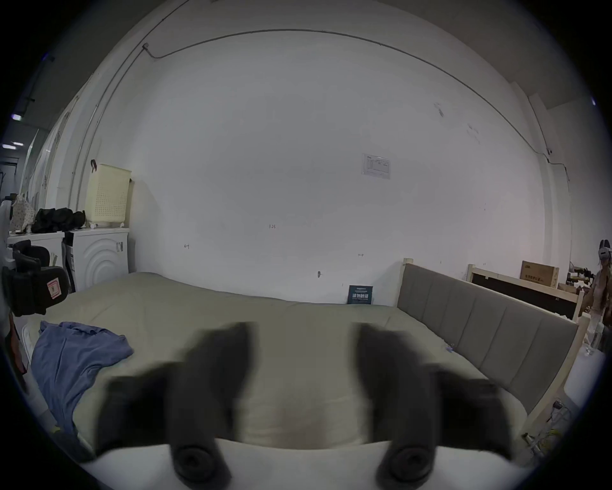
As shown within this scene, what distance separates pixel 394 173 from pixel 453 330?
3.560 feet

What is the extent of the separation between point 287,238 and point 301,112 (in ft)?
3.05

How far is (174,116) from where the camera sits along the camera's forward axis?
1033mm

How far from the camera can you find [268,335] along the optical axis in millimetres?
698

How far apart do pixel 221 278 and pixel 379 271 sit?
111.3cm

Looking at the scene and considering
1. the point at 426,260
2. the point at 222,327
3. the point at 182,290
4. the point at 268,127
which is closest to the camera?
the point at 222,327

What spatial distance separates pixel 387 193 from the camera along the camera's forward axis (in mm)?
1171

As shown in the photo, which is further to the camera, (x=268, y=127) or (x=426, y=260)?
(x=426, y=260)

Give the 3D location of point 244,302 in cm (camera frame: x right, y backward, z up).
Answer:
(-36.6, -101.2, -34.0)

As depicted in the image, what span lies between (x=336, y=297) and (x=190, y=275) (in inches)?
42.35

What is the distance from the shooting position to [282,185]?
3.733 feet

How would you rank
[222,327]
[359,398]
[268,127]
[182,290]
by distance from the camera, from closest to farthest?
[359,398]
[222,327]
[182,290]
[268,127]

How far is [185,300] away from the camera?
0.84 metres

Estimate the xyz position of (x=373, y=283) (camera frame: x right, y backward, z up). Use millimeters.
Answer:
(478, -1214, -270)

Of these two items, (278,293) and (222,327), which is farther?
(278,293)

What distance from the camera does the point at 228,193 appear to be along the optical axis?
112.3 cm

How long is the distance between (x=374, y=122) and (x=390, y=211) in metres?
0.71

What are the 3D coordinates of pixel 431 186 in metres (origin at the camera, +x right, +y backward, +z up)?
(1.007, -1.179, 0.475)

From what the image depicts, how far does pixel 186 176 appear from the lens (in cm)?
109.5

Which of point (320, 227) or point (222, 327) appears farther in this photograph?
point (320, 227)

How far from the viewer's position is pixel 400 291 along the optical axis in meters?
1.12

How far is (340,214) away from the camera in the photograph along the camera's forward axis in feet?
3.84

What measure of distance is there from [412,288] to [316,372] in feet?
2.62
